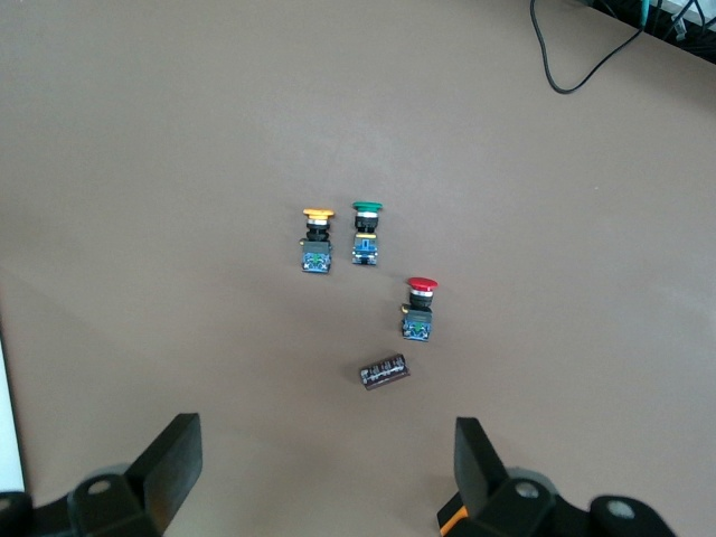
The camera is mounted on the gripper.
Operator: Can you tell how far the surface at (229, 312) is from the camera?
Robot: 57.9 cm or so.
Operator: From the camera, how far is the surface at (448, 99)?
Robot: 54.5 cm, roughly.
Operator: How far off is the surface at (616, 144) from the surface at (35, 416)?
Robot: That's roughly 86.4 cm.
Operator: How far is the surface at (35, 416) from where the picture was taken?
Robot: It's about 59.7 cm away.
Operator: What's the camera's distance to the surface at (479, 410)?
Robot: I'd say 59.1 cm.
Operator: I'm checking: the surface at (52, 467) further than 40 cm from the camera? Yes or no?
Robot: yes
